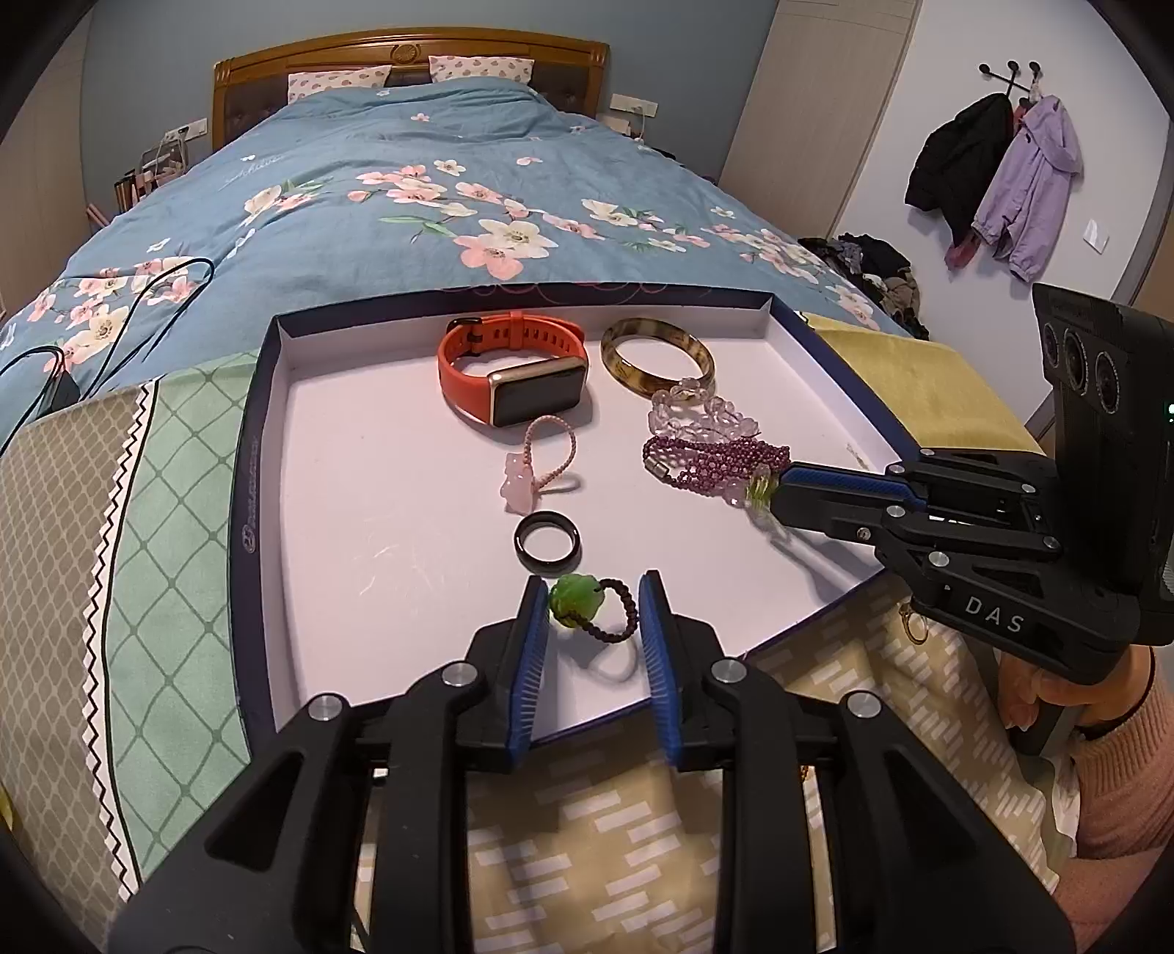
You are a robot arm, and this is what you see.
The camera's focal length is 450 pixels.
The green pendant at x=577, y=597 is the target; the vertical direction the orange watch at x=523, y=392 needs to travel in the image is down.
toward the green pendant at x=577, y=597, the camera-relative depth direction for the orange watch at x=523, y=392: closer
